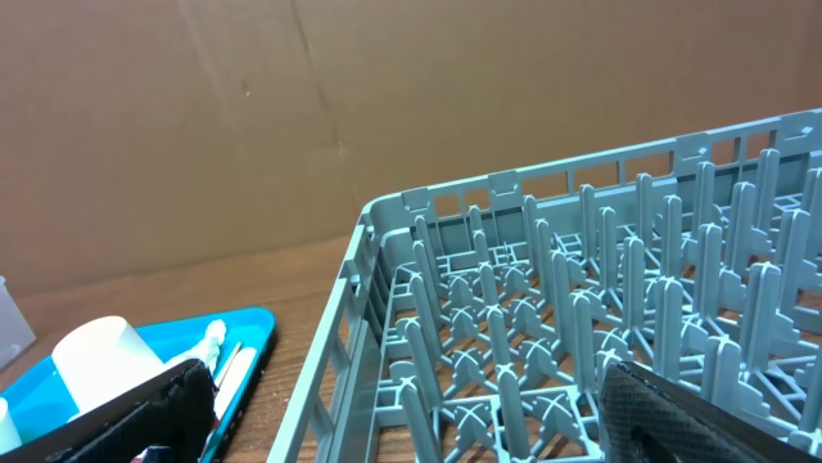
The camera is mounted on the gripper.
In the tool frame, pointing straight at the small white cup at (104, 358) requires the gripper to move down.
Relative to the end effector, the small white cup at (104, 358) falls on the left.
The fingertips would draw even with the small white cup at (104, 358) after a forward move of 20.3cm.
